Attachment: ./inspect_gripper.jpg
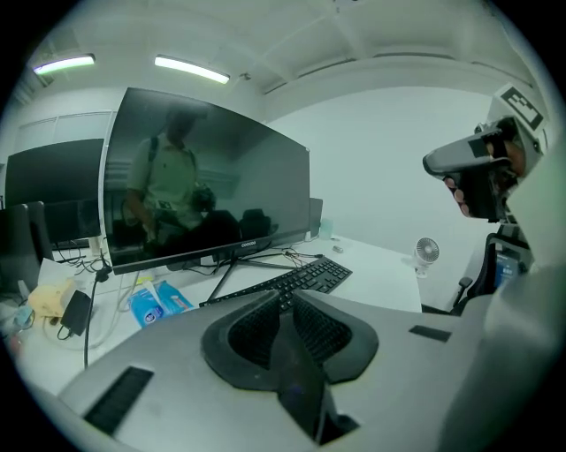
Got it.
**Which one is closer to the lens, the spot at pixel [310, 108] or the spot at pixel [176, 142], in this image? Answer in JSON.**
{"estimate": "spot at pixel [176, 142]"}

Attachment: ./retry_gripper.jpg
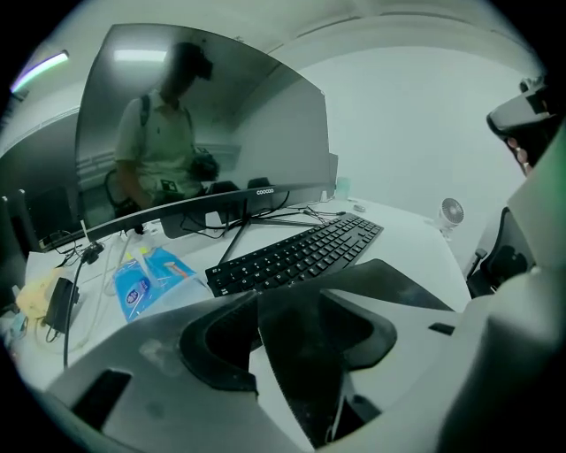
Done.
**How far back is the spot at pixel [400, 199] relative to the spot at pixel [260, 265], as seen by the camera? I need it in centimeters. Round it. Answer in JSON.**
{"estimate_cm": 45}

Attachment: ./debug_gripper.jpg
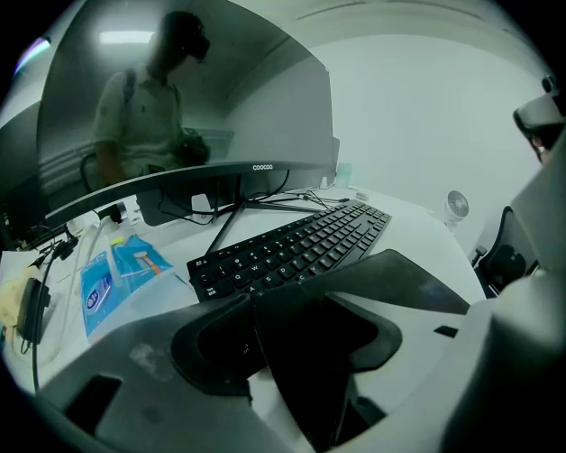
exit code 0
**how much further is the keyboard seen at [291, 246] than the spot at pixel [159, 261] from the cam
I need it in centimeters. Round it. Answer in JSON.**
{"estimate_cm": 8}

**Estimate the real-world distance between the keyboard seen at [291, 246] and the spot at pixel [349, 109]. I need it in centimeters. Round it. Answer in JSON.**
{"estimate_cm": 98}

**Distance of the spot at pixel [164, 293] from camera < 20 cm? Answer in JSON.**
{"estimate": true}

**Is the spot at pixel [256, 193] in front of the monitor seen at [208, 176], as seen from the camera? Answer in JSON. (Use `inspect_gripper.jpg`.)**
{"estimate": false}

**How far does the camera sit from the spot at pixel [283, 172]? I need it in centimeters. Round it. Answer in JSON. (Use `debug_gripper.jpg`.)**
{"estimate_cm": 43}

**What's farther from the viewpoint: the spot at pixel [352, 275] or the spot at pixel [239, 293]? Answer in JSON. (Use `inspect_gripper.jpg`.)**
{"estimate": "spot at pixel [352, 275]"}

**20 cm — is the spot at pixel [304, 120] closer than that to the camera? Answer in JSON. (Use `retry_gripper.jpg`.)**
{"estimate": false}

